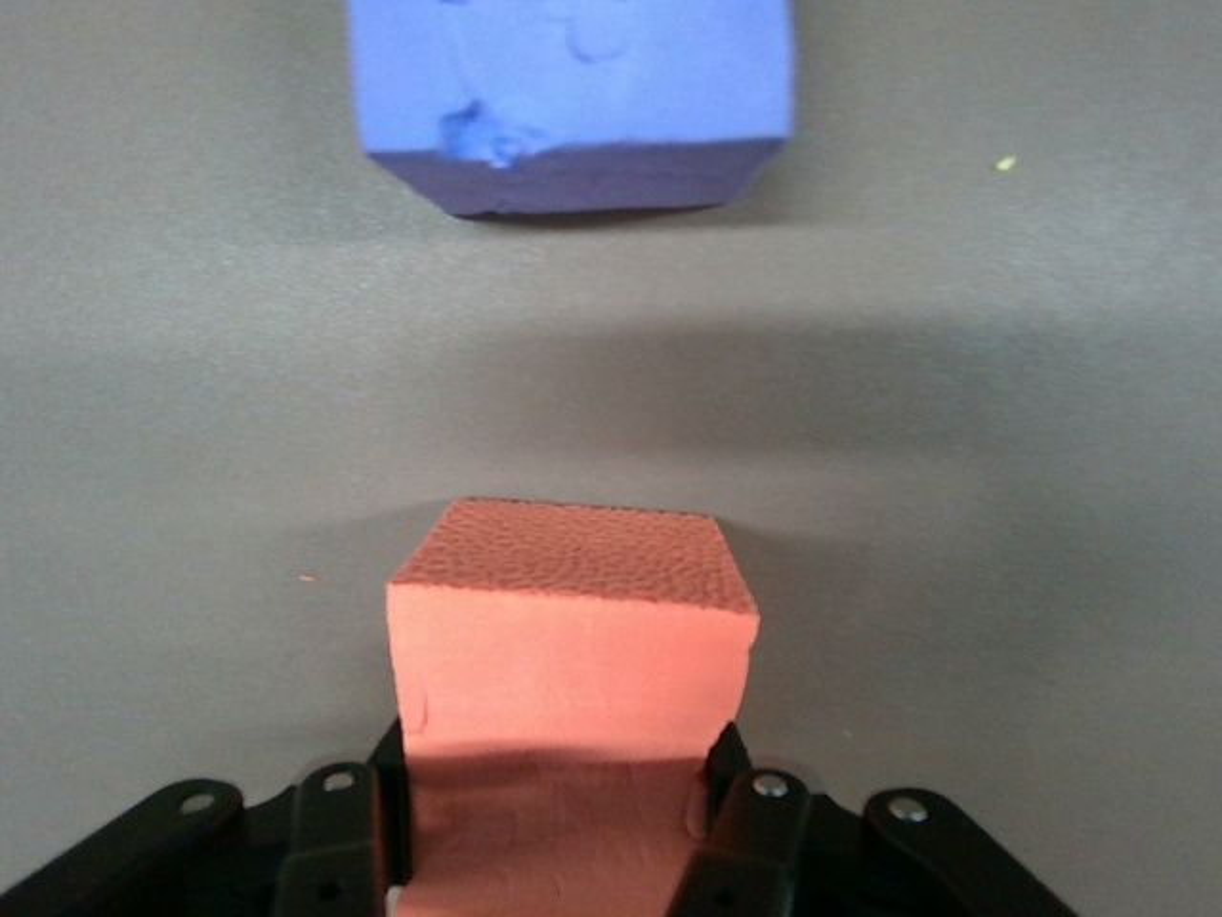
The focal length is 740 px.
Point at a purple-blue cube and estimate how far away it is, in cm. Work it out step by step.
Location: (571, 98)
Opposite edges: (354, 108), (795, 108)
Size in the image = 795 - 354 = 441 px
True size ≈ 6.1 cm
Distance from the camera = focal length · true size / size in the image = 740 · 6.1 / 441 = 10.2 cm
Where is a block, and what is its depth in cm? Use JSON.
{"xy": [568, 640], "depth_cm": 11.3}
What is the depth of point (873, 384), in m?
0.167
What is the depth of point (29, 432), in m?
0.168
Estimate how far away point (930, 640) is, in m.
0.179
